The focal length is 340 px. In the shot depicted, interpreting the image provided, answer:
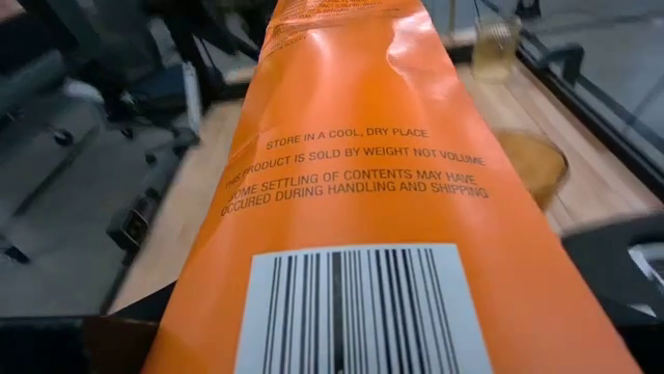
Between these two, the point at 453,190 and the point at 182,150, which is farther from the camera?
the point at 182,150

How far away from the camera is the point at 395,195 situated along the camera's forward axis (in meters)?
0.07

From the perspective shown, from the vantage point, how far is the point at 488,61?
0.70 meters

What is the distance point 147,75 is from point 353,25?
7.398 ft

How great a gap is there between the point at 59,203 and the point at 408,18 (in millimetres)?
2636

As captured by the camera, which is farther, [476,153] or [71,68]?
[71,68]

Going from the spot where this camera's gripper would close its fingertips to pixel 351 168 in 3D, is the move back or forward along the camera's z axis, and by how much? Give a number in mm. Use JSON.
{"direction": "back", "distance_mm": 39}

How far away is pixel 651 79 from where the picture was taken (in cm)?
208.3

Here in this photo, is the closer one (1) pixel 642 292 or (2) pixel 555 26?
(1) pixel 642 292

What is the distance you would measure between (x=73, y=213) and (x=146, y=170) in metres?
0.48

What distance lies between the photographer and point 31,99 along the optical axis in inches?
78.02

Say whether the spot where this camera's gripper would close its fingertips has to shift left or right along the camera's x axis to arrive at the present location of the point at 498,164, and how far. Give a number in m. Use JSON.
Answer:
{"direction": "right", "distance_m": 0.029}

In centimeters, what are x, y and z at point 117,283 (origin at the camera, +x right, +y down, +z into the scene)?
(-29.8, 13.4, 47.5)

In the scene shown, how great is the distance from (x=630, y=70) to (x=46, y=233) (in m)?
3.76

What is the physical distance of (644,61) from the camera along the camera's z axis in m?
2.24

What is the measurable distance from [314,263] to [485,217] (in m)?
0.03

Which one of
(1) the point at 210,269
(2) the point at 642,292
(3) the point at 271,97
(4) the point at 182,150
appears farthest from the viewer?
(4) the point at 182,150

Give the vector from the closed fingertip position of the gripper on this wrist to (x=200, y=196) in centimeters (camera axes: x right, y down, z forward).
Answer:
(-23.1, -0.4, 47.6)

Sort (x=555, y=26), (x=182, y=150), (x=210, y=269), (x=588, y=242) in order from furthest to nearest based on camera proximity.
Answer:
(x=555, y=26) > (x=182, y=150) > (x=588, y=242) > (x=210, y=269)

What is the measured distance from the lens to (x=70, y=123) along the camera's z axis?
2.80 m

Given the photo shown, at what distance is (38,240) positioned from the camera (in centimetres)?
188.0

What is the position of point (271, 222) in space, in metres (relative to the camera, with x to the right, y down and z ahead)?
(-0.011, 0.007, 0.065)

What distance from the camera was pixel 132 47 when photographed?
76.40 inches

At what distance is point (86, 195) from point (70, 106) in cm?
70.5

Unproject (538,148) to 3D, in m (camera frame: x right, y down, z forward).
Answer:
(0.198, -0.038, 0.313)

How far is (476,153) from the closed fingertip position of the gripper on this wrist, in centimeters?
4.8

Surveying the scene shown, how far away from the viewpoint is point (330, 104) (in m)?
0.09
